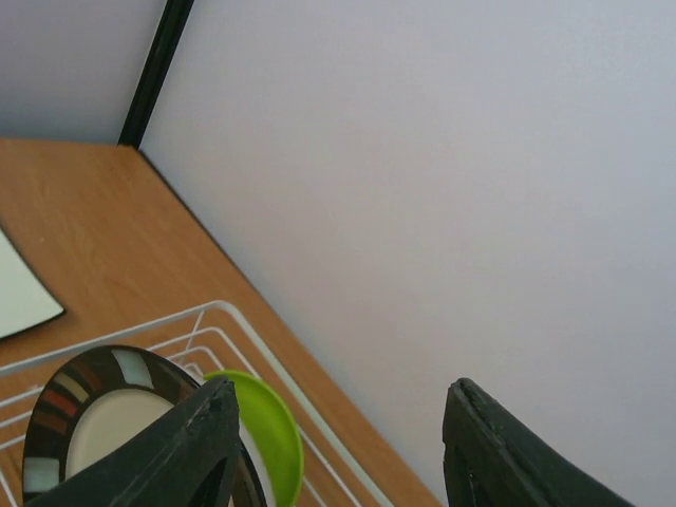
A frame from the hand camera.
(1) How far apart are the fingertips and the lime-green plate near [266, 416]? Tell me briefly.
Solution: I estimate 31.3 cm.
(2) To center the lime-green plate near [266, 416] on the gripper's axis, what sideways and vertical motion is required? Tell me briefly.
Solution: The gripper should go 6.9 cm left and 23.6 cm down.
